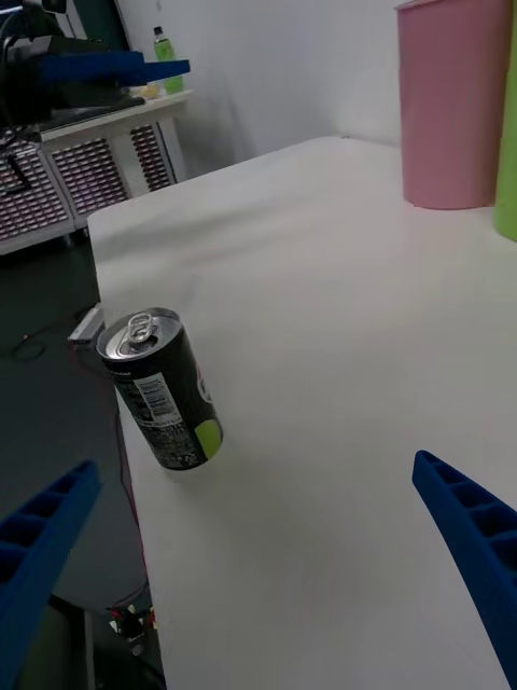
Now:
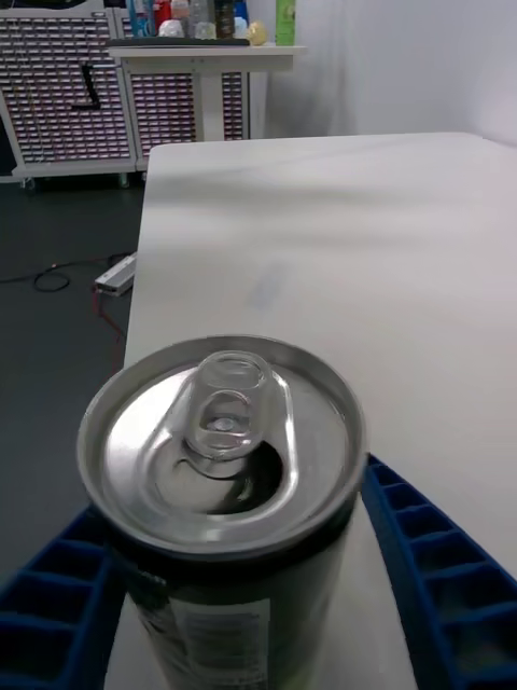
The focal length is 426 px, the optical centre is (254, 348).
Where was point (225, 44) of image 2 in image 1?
[125, 107]
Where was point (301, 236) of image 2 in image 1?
[207, 256]
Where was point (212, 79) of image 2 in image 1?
[123, 137]
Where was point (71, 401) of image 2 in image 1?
[77, 448]
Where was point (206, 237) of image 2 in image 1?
[143, 274]
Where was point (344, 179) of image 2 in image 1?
[236, 203]
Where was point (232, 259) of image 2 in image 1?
[163, 284]
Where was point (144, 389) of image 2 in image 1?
[115, 332]
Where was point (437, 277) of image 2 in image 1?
[295, 258]
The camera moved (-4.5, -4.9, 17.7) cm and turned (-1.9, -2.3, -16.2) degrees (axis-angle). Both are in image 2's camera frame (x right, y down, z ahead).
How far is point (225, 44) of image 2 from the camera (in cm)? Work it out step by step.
In image 1: (125, 107)
Lens distortion: small
Without the rotation = (125, 107) rotated by (1.9, 2.3, 16.2) degrees = (216, 66)
Disparity in y = 66 - 44 = 22 px
Pixels from centre = 66 - 348 = -282 px
Depth = (focal length · move down - pixels from centre · move ahead) / disparity = (426 · (-4.9) - (-282) · 17.7) / 22 = (-2087.4 - (-4991.4)) / 22 = 2904 / 22 = 132.0 cm
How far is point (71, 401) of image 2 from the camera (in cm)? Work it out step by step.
In image 1: (77, 448)
Lens distortion: small
Without the rotation = (77, 448) rotated by (1.9, 2.3, 16.2) degrees = (79, 382)
Disparity in y = 382 - 401 = -19 px
Pixels from centre = 382 - 348 = 34 px
Depth = (focal length · move down - pixels from centre · move ahead) / disparity = (426 · (-4.9) - 34 · 17.7) / (-19) = (-2087.4 - 601.8) / (-19) = -2689.2 / (-19) = 141.5 cm
